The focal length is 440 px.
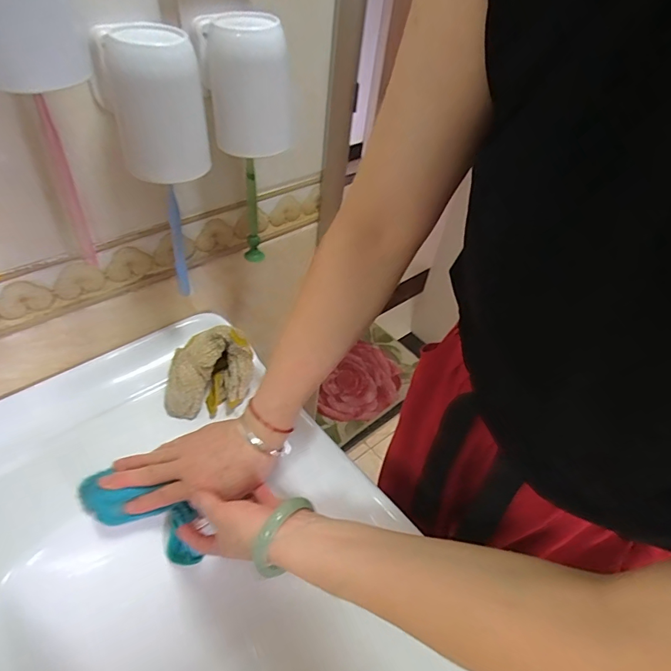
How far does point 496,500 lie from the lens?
1.410 feet

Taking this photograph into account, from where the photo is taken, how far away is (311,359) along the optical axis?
0.396 metres

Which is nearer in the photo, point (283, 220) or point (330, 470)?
point (330, 470)

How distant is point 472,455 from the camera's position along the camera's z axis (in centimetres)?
45.4

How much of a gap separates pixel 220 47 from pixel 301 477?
41.7 cm

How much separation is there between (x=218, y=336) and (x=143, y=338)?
0.129 m

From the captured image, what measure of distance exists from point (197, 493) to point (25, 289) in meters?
0.263

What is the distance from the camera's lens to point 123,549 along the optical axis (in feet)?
1.450

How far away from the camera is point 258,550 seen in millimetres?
324

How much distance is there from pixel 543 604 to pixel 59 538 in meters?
0.430

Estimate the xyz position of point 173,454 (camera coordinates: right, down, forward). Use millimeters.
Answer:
(-169, 125, 442)

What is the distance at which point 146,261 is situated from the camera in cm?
50.0

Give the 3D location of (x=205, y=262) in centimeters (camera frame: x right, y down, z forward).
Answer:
(-16.6, -9.1, 56.1)

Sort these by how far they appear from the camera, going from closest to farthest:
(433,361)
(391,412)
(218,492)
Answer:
1. (218,492)
2. (433,361)
3. (391,412)

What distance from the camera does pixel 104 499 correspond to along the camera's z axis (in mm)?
422

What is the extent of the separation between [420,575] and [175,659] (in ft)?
1.059

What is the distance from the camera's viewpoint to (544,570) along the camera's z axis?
0.260 m

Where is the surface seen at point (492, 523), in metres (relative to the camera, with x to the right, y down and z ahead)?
(0.160, 0.193, 0.441)

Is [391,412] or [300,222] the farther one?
[391,412]

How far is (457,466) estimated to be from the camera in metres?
0.479

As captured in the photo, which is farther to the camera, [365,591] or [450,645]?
[365,591]

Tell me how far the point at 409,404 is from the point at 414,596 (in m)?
0.351

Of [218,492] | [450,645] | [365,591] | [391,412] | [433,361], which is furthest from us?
[391,412]
